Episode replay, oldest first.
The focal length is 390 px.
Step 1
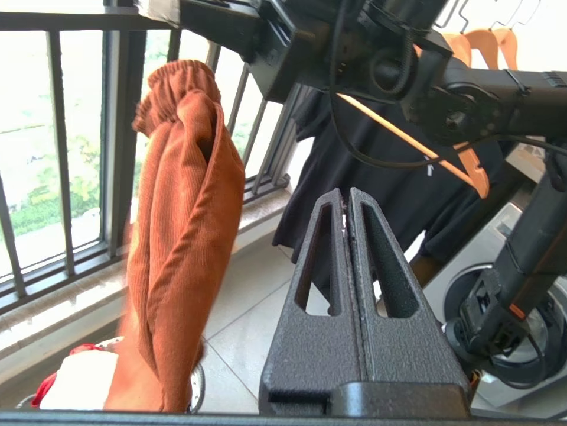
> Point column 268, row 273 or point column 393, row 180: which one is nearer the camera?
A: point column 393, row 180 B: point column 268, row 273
A
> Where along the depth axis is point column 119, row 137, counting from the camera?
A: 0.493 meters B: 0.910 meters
B
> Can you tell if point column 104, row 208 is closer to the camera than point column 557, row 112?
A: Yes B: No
B
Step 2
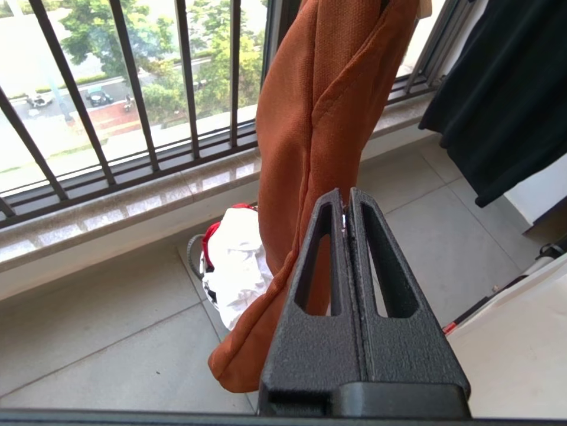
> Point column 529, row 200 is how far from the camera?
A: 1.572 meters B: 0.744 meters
A
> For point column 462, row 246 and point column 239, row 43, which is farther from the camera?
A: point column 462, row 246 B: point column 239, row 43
A
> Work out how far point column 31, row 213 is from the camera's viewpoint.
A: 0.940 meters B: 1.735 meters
A
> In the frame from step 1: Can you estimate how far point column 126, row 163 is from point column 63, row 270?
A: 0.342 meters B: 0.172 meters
A
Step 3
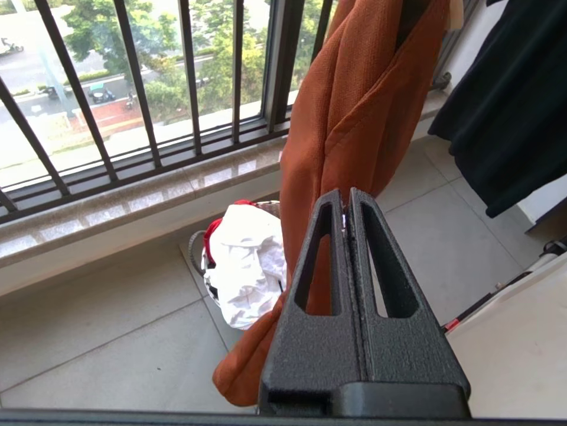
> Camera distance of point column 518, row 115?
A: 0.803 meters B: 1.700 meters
A
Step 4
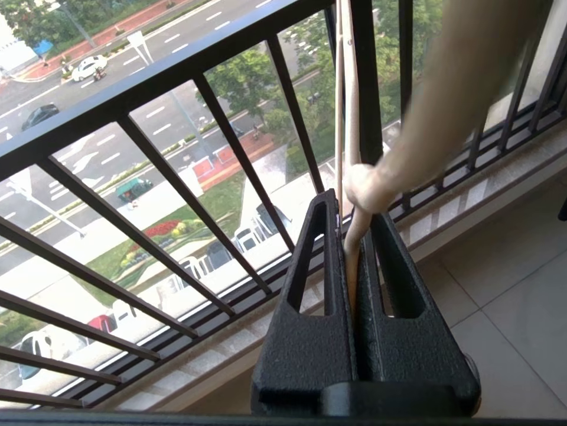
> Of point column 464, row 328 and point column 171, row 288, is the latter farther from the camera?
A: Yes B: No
B
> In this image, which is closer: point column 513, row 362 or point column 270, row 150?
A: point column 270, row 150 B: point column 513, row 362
A
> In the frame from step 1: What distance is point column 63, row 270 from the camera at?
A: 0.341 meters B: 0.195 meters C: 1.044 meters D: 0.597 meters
C
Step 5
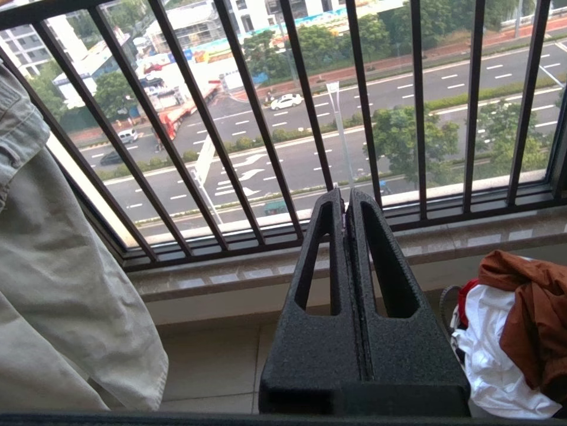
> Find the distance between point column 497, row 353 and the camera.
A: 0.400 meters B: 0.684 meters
B
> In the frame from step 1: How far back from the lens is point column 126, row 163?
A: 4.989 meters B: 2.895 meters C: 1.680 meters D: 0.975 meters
D
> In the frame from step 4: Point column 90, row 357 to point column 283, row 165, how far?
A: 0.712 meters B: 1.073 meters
A
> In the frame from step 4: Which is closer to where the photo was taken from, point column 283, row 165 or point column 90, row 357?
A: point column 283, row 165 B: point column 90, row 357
A
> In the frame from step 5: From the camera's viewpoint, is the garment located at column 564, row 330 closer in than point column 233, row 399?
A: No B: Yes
B
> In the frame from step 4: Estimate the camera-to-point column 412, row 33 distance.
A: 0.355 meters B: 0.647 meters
B
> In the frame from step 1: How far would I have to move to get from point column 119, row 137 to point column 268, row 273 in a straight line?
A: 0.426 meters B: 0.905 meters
B
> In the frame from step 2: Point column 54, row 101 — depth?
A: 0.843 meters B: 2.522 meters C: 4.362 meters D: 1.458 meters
A
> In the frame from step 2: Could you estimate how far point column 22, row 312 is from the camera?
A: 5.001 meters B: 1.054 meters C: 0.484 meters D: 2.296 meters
B
